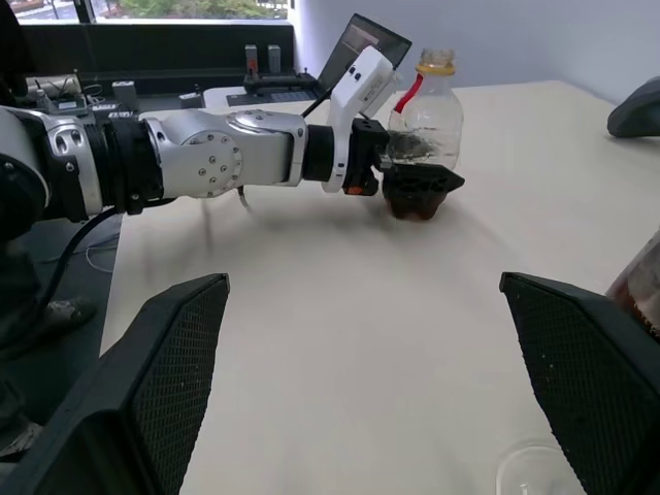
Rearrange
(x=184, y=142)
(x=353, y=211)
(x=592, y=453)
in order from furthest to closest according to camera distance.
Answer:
1. (x=353, y=211)
2. (x=184, y=142)
3. (x=592, y=453)

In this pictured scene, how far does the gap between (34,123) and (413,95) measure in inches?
10.97

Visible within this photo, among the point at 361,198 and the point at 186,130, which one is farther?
the point at 361,198

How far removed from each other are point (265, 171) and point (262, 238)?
0.203ft

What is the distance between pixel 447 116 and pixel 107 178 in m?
0.27

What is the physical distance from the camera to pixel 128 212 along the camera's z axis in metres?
0.31

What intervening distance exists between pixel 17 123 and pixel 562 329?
12.18 inches

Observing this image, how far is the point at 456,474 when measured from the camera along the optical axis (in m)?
0.21

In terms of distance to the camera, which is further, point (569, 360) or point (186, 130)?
point (186, 130)

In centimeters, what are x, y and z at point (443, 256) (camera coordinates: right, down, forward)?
(10.5, 0.9, 35.6)

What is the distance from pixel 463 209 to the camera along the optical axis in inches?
16.31

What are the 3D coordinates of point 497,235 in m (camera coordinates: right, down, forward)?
(0.164, -0.010, 0.381)

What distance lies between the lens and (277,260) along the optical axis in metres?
0.35

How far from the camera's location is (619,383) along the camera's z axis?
0.06 meters

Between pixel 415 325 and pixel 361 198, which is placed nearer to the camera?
pixel 415 325

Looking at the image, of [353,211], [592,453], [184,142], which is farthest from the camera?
[353,211]

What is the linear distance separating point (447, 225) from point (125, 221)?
0.31 m

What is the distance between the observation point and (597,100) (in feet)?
2.23

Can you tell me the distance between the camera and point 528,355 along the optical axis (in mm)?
92

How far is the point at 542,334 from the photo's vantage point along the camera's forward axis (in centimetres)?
8.5

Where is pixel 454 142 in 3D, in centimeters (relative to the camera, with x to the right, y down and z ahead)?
(11.3, -8.9, 35.1)

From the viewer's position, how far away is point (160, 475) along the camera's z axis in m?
0.06

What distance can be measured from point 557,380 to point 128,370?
0.08 metres
